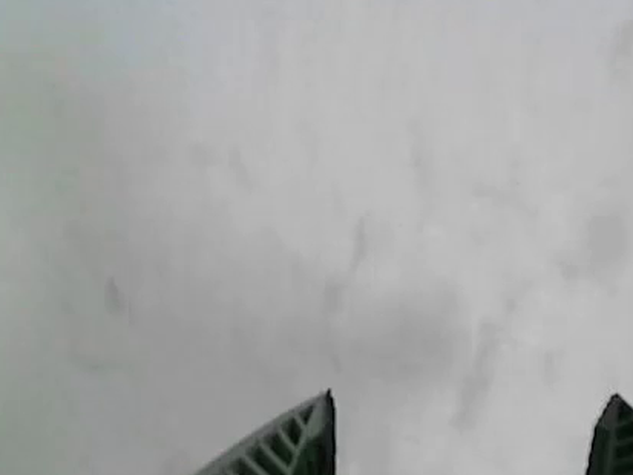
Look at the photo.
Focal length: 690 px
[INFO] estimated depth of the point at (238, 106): 0.19 m
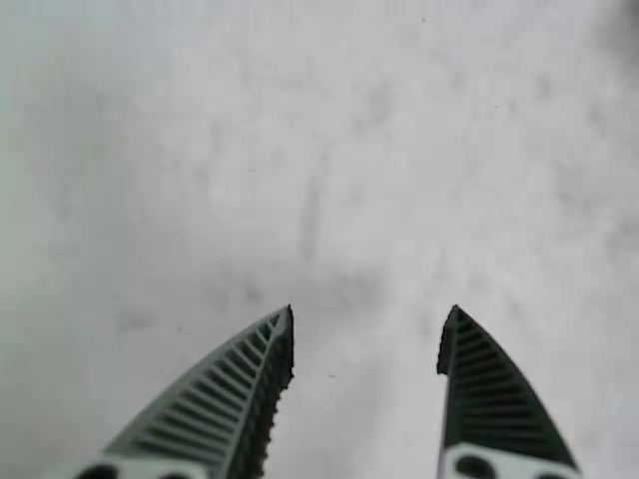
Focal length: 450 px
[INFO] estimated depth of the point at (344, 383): 0.15 m
